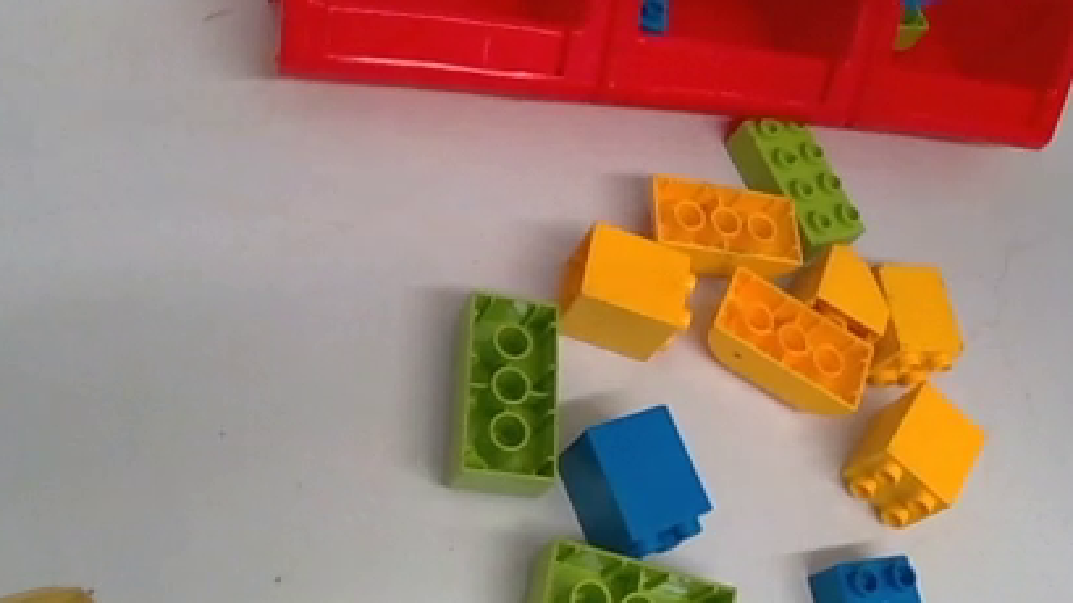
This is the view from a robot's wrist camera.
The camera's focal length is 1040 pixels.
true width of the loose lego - 1.4 inches
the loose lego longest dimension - 2.5 inches
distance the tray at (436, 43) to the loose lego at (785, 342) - 6.8 inches
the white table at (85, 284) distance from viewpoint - 12.7 inches
